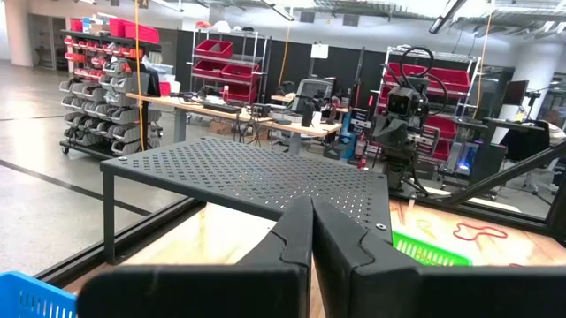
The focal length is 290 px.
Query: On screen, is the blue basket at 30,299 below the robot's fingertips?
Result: yes
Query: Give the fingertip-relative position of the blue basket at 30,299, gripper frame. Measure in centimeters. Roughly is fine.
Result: left 23 cm, down 14 cm, forward 9 cm
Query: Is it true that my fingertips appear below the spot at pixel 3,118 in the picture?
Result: yes
